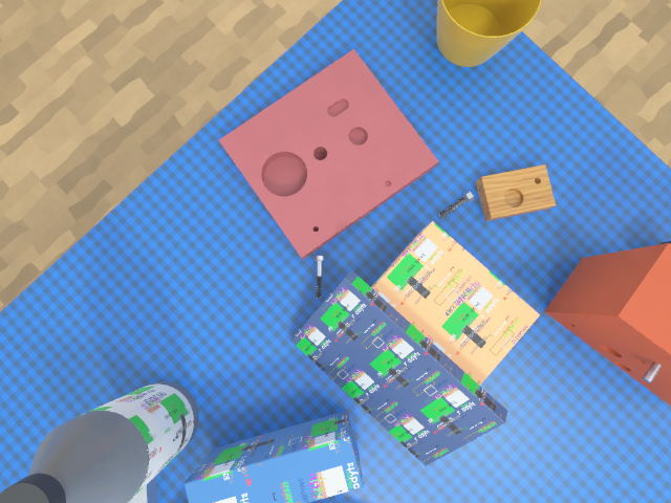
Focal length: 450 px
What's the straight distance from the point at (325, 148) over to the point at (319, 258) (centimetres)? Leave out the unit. 10.2
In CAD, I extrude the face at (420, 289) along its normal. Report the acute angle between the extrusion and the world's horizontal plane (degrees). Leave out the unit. 90
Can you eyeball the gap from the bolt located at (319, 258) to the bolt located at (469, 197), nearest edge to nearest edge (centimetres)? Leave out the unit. 11.3
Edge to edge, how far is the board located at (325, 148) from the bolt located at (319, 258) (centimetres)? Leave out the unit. 0.4
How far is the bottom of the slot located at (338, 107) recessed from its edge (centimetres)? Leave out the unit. 0.5
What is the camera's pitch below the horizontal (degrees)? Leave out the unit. 84
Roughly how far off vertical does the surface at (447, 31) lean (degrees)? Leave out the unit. 10
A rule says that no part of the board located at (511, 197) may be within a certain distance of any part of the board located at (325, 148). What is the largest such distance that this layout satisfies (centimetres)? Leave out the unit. 4.1
